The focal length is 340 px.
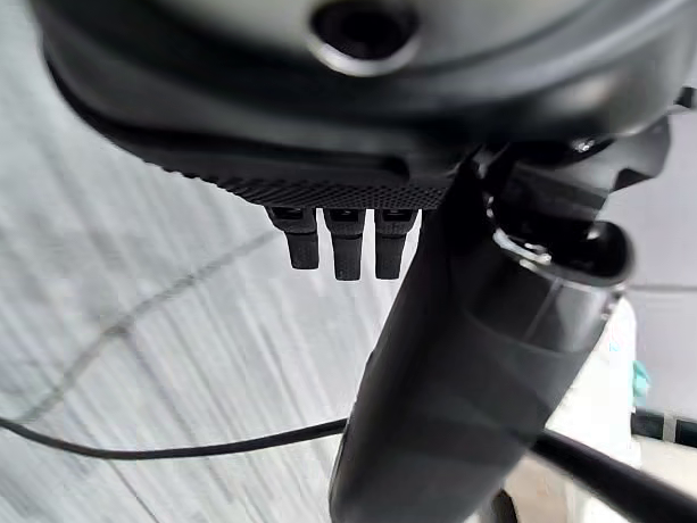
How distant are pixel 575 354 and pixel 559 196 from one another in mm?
28

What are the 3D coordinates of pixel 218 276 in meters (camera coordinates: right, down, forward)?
(-0.269, 0.033, 0.738)

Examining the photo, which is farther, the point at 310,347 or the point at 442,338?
the point at 310,347

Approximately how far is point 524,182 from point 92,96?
7.6 centimetres

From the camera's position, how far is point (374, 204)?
98 mm

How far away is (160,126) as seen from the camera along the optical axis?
0.065 metres

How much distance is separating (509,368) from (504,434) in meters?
0.015

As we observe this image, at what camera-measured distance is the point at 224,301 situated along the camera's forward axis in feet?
2.448

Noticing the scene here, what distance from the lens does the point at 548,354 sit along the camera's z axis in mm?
57

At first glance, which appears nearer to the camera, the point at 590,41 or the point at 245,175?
the point at 590,41

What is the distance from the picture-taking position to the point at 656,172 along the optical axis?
60 mm

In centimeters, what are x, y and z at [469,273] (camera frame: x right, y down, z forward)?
(2.2, 0.2, 6.0)

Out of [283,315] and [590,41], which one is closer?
[590,41]

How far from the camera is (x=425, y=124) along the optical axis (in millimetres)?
58

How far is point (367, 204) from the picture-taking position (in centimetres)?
9.9

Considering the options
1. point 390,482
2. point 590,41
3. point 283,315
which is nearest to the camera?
point 590,41

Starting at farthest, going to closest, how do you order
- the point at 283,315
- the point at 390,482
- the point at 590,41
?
the point at 283,315
the point at 390,482
the point at 590,41

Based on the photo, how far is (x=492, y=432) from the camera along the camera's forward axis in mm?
65

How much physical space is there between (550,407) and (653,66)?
0.058 metres

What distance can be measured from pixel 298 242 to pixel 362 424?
0.116 metres

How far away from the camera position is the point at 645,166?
59 mm

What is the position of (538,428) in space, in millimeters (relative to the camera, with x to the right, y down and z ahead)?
(36, 32, 62)
